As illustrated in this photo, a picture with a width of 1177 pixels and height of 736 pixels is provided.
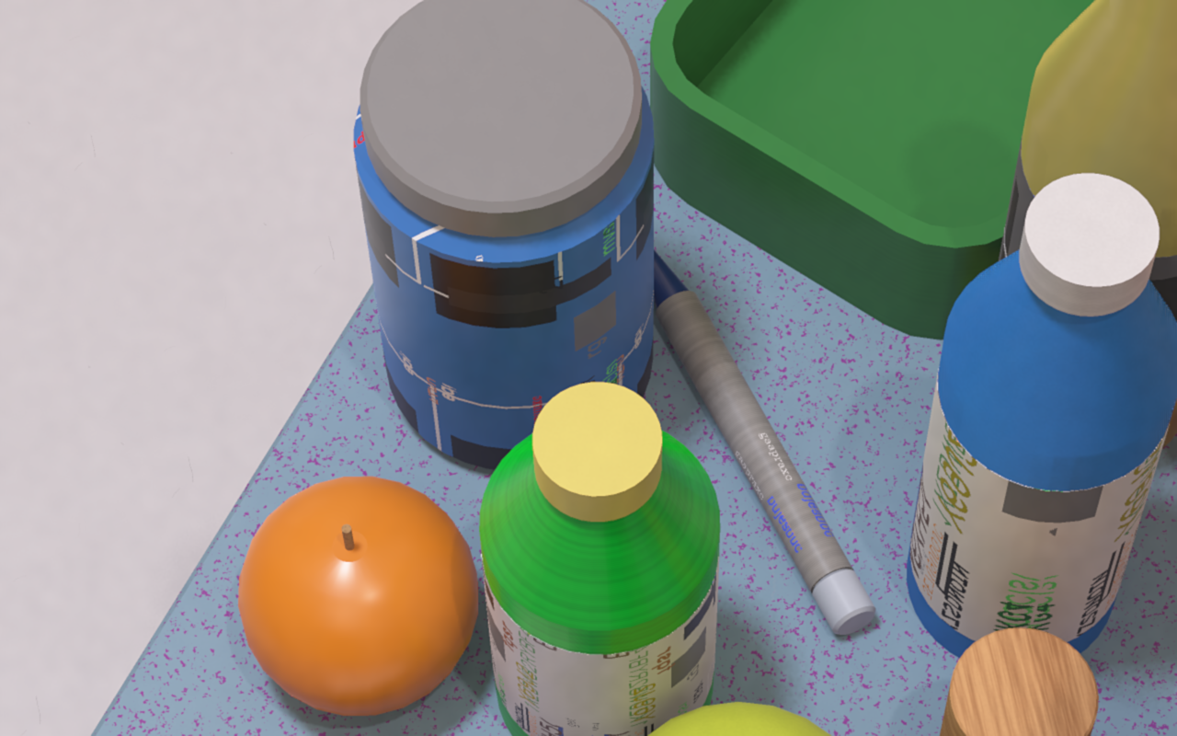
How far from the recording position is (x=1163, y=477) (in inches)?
34.27

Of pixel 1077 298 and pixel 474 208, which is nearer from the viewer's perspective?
pixel 1077 298

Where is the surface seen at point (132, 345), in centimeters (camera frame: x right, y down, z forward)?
(-24.2, -1.2, 165.9)

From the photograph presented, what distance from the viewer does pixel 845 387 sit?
2.907 ft

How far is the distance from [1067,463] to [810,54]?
23.9 cm

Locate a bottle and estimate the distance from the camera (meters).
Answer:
(1045, 424), 0.729 meters

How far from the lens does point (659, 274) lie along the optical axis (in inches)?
35.16

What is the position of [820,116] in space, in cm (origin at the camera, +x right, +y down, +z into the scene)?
(6.9, -7.5, 92.8)

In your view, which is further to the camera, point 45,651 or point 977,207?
point 45,651

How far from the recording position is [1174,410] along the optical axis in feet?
2.81

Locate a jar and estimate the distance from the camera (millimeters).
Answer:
(506, 213), 758 millimeters

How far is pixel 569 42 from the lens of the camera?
30.68 inches

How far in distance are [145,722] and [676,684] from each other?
0.15 meters

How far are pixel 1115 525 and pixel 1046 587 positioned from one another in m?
0.03

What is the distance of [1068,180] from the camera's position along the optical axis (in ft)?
2.32

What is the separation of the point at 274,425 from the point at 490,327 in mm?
847

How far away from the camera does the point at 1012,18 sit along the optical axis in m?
0.94

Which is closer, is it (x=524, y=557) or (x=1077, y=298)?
(x=1077, y=298)

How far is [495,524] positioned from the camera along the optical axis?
29.59 inches
